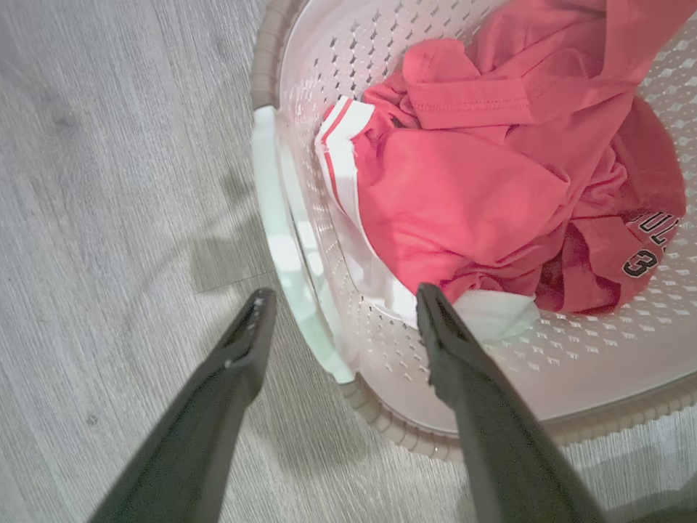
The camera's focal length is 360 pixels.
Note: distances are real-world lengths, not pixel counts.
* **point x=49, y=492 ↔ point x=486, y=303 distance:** 43.1 cm
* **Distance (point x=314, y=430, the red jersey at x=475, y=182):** 25.2 cm
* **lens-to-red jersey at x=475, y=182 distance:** 22.2 cm
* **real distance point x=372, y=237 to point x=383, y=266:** 2.1 cm
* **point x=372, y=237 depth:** 22.9 cm
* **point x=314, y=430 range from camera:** 32.4 cm
